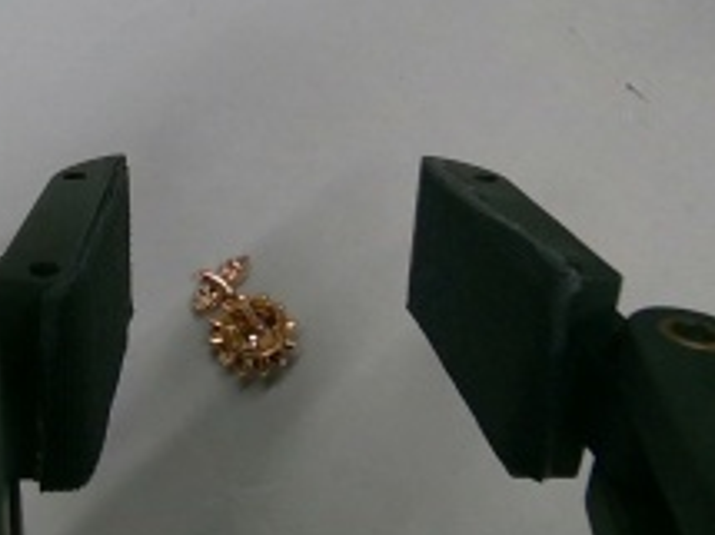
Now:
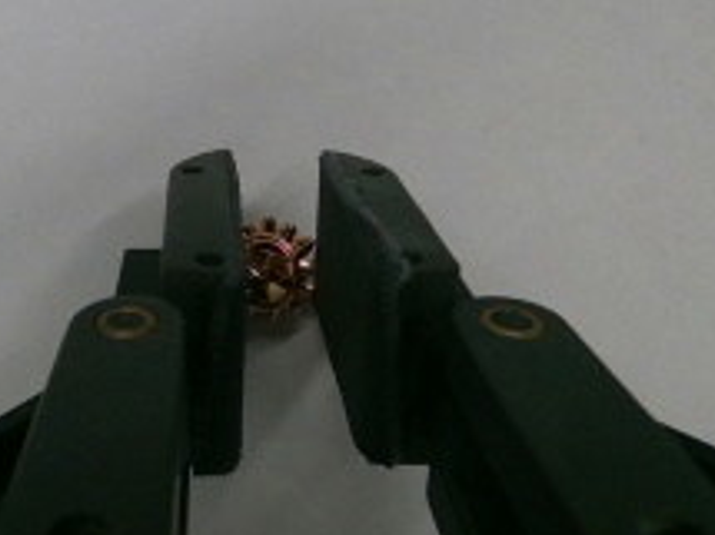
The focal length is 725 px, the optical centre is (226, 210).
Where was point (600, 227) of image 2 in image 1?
hidden
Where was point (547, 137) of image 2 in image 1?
hidden
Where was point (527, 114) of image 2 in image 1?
hidden
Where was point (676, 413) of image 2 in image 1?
hidden
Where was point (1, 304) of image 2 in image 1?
out of view
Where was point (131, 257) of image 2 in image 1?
on the gripper
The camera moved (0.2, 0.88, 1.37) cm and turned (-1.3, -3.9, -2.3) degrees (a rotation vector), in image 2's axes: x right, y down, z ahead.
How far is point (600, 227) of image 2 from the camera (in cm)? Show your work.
Match in image 1: hidden, so can't triangulate
Estimated depth ≈ 11.7 cm
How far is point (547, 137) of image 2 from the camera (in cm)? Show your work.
Match in image 1: hidden, so can't triangulate
Estimated depth ≈ 12.2 cm
